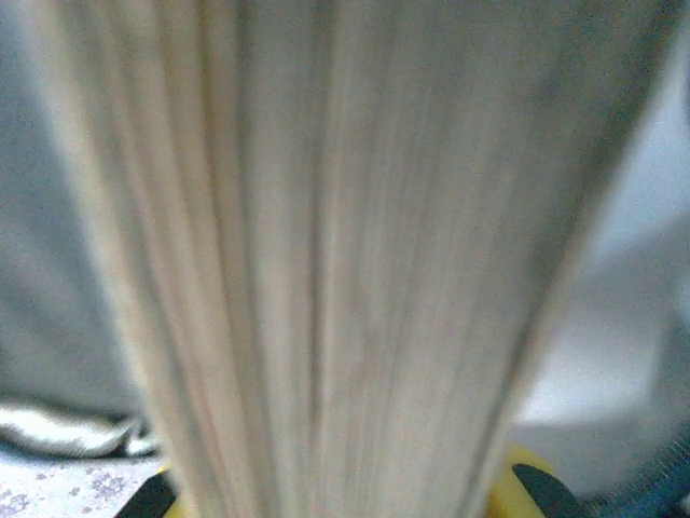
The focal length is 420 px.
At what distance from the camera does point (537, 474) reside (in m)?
0.06
